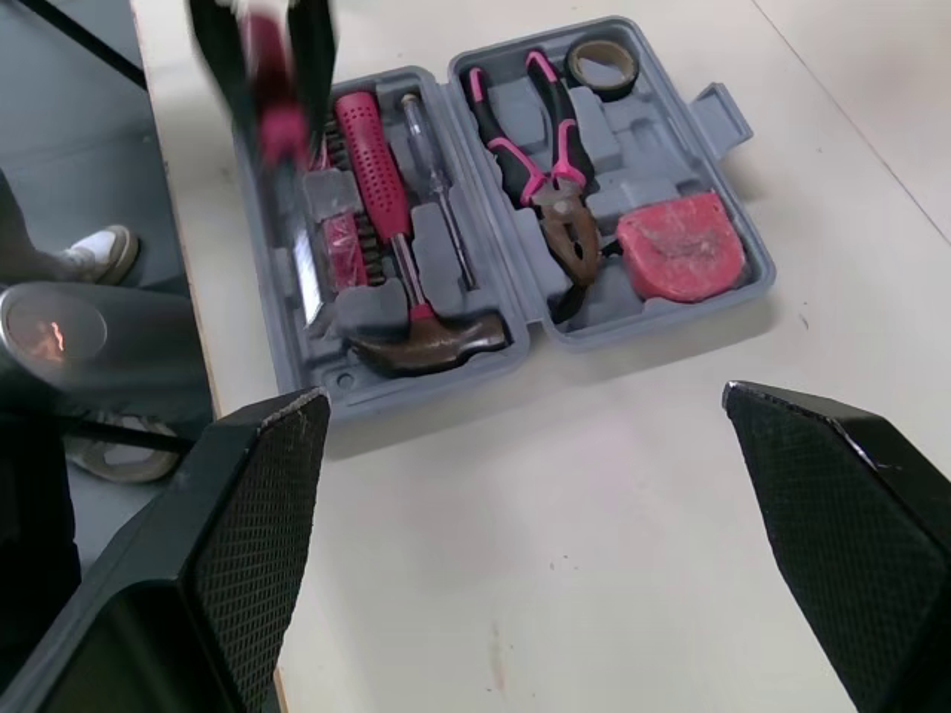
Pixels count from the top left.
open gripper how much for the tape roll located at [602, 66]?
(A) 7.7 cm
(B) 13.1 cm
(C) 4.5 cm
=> (C)
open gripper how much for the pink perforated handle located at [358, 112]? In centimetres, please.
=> 2.2 cm
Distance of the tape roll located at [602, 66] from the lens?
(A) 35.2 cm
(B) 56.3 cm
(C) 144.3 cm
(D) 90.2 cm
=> (A)
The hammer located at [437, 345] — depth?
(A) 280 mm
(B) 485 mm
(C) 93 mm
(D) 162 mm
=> (A)
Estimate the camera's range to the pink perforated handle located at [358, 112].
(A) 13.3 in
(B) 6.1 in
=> (A)
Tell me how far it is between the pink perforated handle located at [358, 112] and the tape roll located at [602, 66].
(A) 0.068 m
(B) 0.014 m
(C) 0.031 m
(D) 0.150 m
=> (D)
